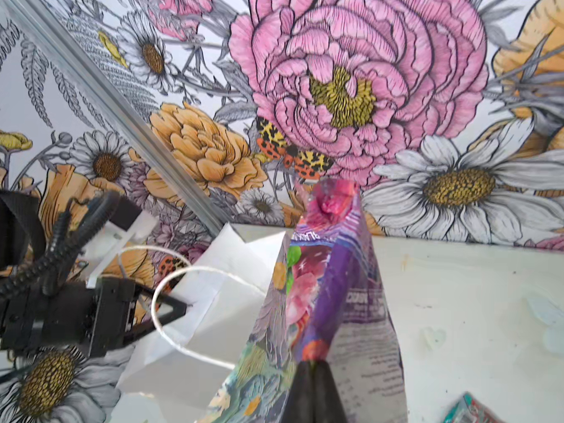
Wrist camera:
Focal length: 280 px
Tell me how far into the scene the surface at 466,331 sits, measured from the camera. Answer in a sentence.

Seen from the camera, the surface at 466,331 lies at a depth of 407 mm.

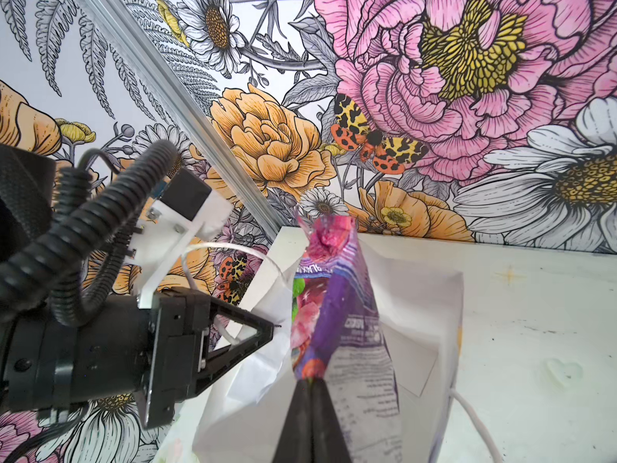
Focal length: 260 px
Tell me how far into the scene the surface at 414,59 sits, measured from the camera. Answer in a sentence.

Seen from the camera, the surface at 414,59 lies at a depth of 300 mm.

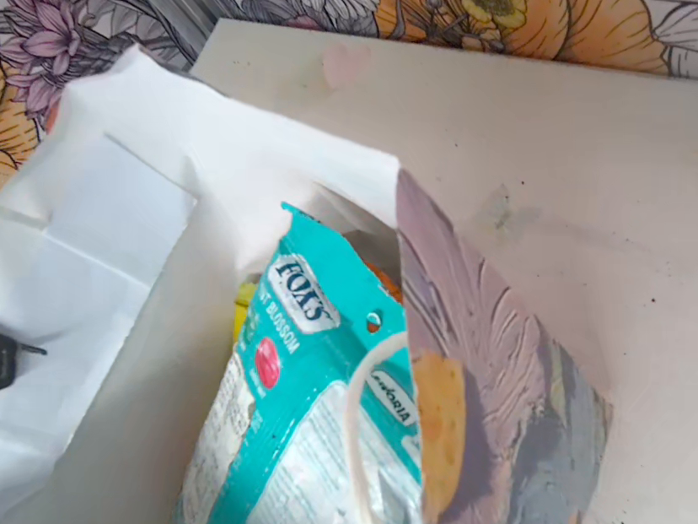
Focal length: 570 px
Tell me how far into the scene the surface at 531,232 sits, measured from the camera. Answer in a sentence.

Seen from the camera, the surface at 531,232 lies at a depth of 395 mm.

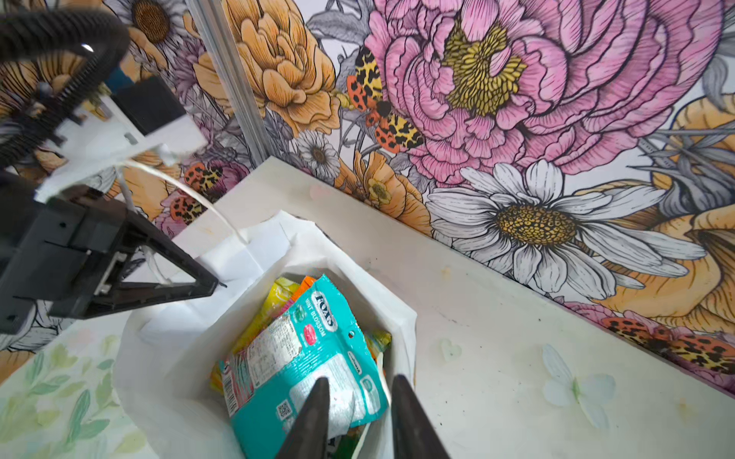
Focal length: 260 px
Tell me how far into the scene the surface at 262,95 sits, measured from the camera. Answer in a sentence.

Seen from the camera, the surface at 262,95 lies at a depth of 541 mm.

